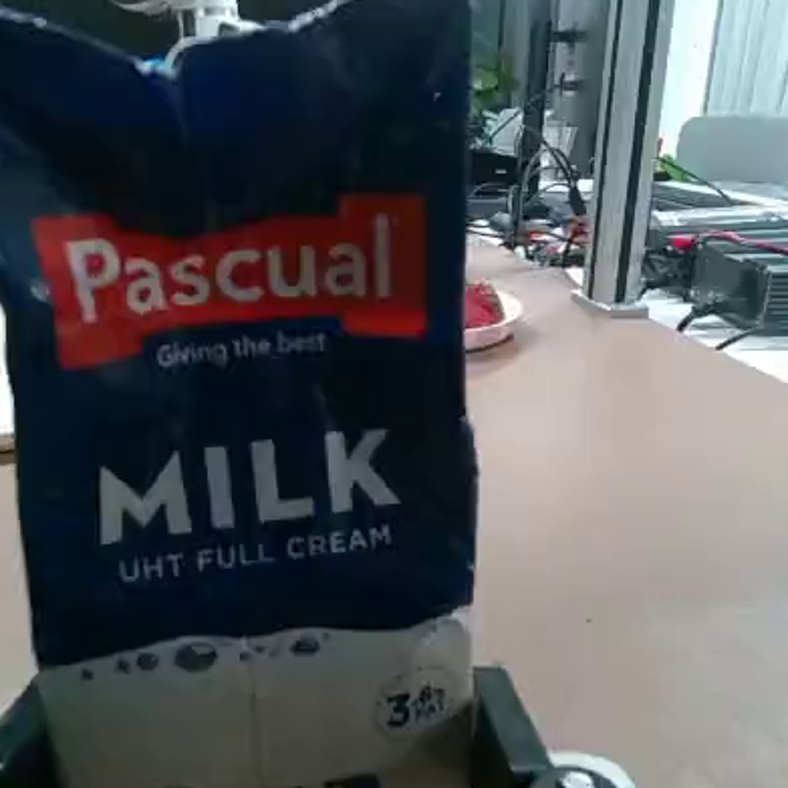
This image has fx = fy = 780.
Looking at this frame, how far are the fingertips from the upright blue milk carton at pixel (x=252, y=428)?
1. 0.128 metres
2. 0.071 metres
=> 2. 0.071 metres
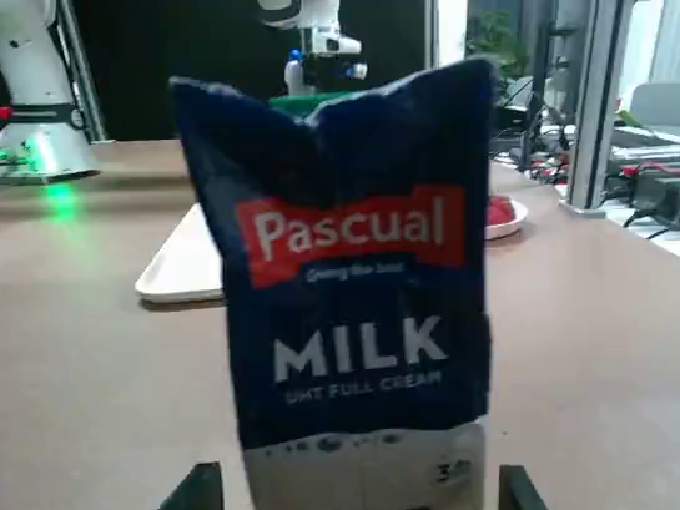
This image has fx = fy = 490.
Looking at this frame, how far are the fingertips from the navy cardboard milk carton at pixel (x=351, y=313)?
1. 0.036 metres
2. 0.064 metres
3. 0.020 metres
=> 2. 0.064 metres
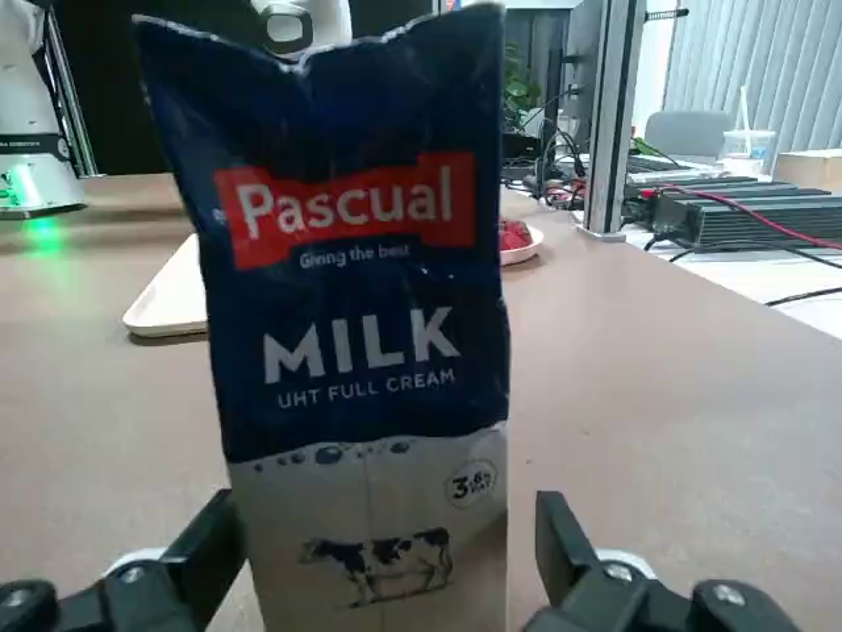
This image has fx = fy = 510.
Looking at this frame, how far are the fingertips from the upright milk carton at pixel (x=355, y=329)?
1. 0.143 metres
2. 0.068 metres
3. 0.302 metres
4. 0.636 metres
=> 2. 0.068 metres
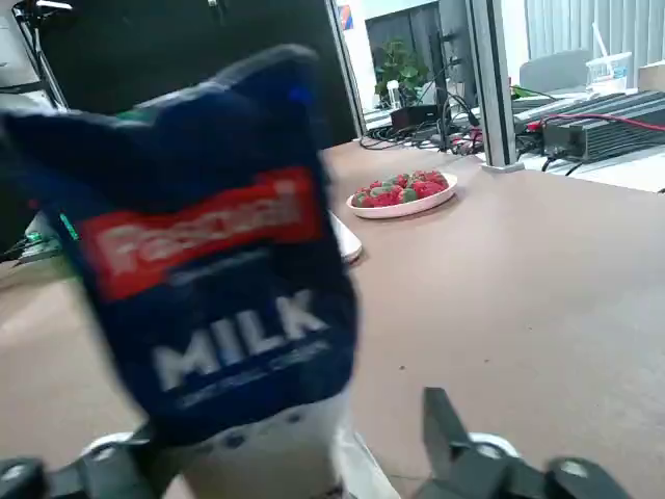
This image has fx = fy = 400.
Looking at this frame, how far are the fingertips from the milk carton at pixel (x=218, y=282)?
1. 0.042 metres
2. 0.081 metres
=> 2. 0.081 metres
